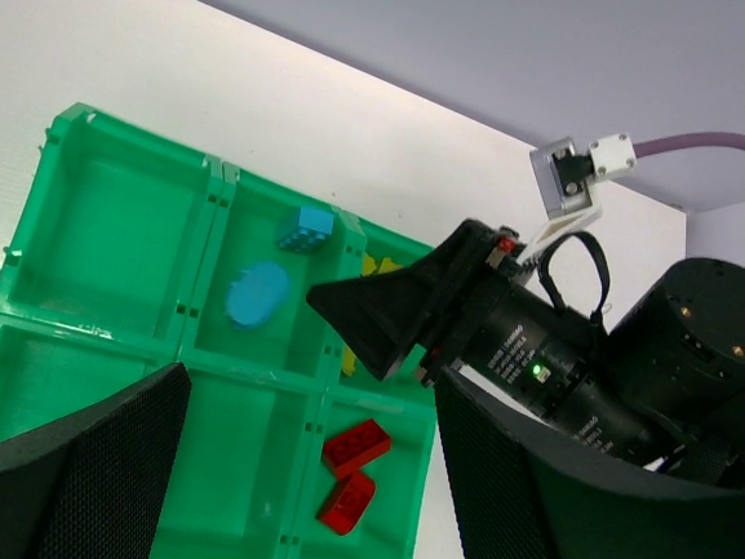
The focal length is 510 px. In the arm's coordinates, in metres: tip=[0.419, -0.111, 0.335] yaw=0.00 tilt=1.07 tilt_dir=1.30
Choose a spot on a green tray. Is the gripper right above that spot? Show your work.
Green tray: at (138, 231)
Going straight down, the gripper lands at: (163, 373)
Error right in the image ≈ -0.029 m
Error up in the image ≈ 0.122 m
Image right, in the arm's axes = (cos(yaw), sin(yaw)) = (cos(0.00), sin(0.00)) = (1.000, 0.000)
Image up, in the arm's axes = (-sin(yaw), cos(yaw)) = (0.000, 1.000)
Move = error right × image right + error up × image up = -0.029 × (1.000, 0.000) + 0.122 × (0.000, 1.000) = (-0.029, 0.122) m
New position = tip + move = (0.419, -0.111) + (-0.029, 0.122) = (0.390, 0.011) m
Length of the move = √((-0.029)² + 0.122²) = 0.125 m
Lined up (within 0.02 m)? 0.125 ≥ 0.02, so no
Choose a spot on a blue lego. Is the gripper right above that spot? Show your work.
Blue lego: at (307, 226)
Going straight down, the gripper lands at: (163, 373)
Error right in the image ≈ 0.102 m
Error up in the image ≈ 0.127 m
Image right, in the arm's axes = (cos(yaw), sin(yaw)) = (cos(0.00), sin(0.00)) = (1.000, 0.000)
Image up, in the arm's axes = (-sin(yaw), cos(yaw)) = (0.000, 1.000)
Move = error right × image right + error up × image up = 0.102 × (1.000, 0.000) + 0.127 × (0.000, 1.000) = (0.102, 0.127) m
New position = tip + move = (0.419, -0.111) + (0.102, 0.127) = (0.521, 0.016) m
Length of the move = √(0.102² + 0.127²) = 0.163 m
Lined up (within 0.02 m)? 0.163 ≥ 0.02, so no
